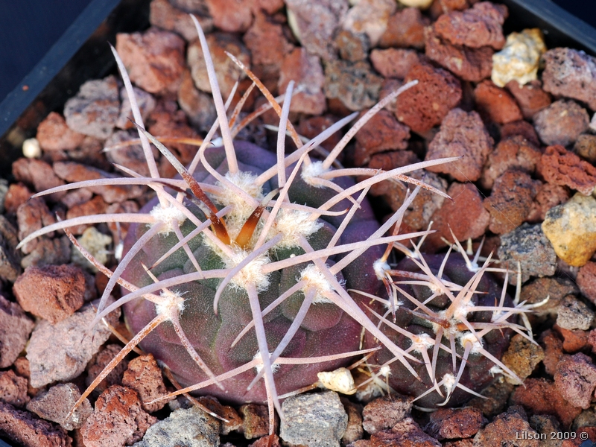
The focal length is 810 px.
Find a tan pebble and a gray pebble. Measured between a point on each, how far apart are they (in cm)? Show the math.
Tan pebble: at (518, 57), depth ≈ 15.4 cm
Gray pebble: at (67, 347), depth ≈ 14.0 cm
Gap in the image plane ≈ 9.7 cm
Depth gap = 15.4 - 14.0 = 1.4 cm
Straight-line distance = √(gap in the image plane² + depth gap²) = √(9.7² + 1.4²) = 9.8 cm
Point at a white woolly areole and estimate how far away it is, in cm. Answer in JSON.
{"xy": [238, 200], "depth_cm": 13.1}
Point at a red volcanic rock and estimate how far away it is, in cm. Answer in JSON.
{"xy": [93, 174], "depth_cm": 15.8}
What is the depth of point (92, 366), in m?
0.143
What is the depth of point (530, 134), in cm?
15.3
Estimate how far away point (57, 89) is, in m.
0.162
